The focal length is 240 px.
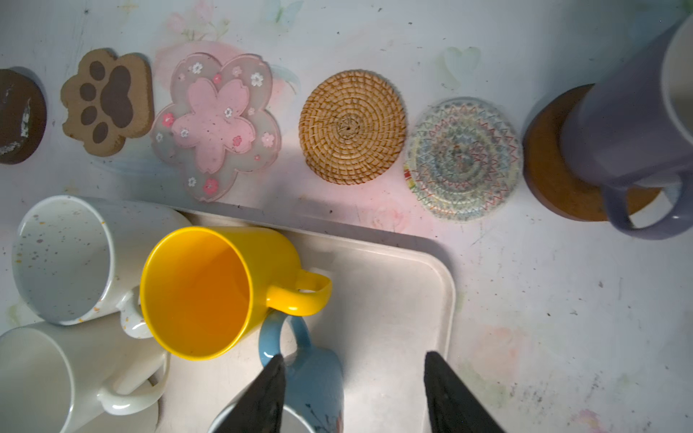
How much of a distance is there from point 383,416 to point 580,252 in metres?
0.230

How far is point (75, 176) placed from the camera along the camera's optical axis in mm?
304

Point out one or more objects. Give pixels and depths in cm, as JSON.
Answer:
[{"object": "brown coaster", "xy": [551, 175], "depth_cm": 21.3}, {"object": "lavender cup", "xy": [630, 123], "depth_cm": 14.3}]

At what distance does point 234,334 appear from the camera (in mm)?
176

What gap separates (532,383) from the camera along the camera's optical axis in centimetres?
21.9

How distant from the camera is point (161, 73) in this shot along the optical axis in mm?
289

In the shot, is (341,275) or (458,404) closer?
(458,404)

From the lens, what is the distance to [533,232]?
22.4 centimetres

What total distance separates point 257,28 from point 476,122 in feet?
0.836

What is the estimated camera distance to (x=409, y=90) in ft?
0.803

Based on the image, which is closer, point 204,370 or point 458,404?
point 458,404

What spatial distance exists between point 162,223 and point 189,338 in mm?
110

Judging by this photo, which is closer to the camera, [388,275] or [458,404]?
[458,404]

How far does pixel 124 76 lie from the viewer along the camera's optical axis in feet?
0.954

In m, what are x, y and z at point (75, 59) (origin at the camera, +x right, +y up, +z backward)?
(-0.350, 0.197, -0.310)

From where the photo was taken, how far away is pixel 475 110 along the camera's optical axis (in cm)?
23.0

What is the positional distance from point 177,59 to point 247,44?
0.291ft

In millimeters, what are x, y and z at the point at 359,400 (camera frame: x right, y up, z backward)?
(10, -160, -238)
